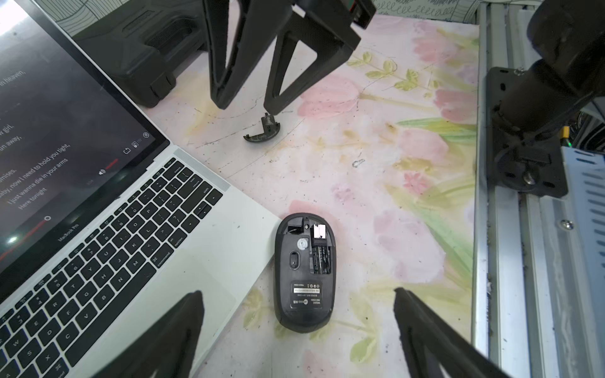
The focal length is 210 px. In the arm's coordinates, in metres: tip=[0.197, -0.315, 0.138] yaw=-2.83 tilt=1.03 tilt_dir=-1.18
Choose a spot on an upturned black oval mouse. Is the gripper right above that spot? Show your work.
Upturned black oval mouse: at (305, 275)
Where the gripper would land: (314, 313)
Gap right in the image: about -0.007 m
Gap up in the image: about 0.027 m
Image right, in the arm's axes = (cos(yaw), sin(yaw)) = (cos(-2.83), sin(-2.83)) = (-0.952, -0.307)
Image up, in the arm's axes = (-sin(yaw), cos(yaw)) = (0.307, -0.952)
Move = gap right * image right + gap up * image up = -0.007 * (-0.952, -0.307) + 0.027 * (0.307, -0.952) = (0.015, -0.024) m
Target = tip + move = (0.197, -0.315) + (0.015, -0.024) = (0.212, -0.339) m
Length of the move = sqrt(0.015^2 + (-0.024)^2) = 0.028 m
Lined up (within 0.02 m)? 0.028 >= 0.02, so no
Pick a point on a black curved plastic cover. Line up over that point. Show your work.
Black curved plastic cover: at (264, 131)
Where the gripper would land: (314, 313)
Gap right in the image: about -0.067 m
Gap up in the image: about 0.220 m
Image right, in the arm's axes = (cos(yaw), sin(yaw)) = (cos(-2.83), sin(-2.83)) = (-0.952, -0.307)
Image up, in the arm's axes = (-sin(yaw), cos(yaw)) = (0.307, -0.952)
Move = gap right * image right + gap up * image up = -0.067 * (-0.952, -0.307) + 0.220 * (0.307, -0.952) = (0.131, -0.189) m
Target = tip + move = (0.197, -0.315) + (0.131, -0.189) = (0.328, -0.504) m
Length of the move = sqrt(0.131^2 + (-0.189)^2) = 0.230 m
Lined up to begin with (within 0.02 m)? 0.230 >= 0.02, so no
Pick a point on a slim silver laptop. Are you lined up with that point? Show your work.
Slim silver laptop: at (210, 235)
Where the gripper would land: (314, 313)
Gap right in the image: about -0.115 m
Gap up in the image: about 0.072 m
Image right, in the arm's axes = (cos(yaw), sin(yaw)) = (cos(-2.83), sin(-2.83)) = (-0.952, -0.307)
Image up, in the arm's axes = (-sin(yaw), cos(yaw)) = (0.307, -0.952)
Move = gap right * image right + gap up * image up = -0.115 * (-0.952, -0.307) + 0.072 * (0.307, -0.952) = (0.132, -0.033) m
Target = tip + move = (0.197, -0.315) + (0.132, -0.033) = (0.329, -0.348) m
Length of the move = sqrt(0.132^2 + (-0.033)^2) = 0.136 m
Lined up (within 0.02 m)? 0.136 >= 0.02, so no
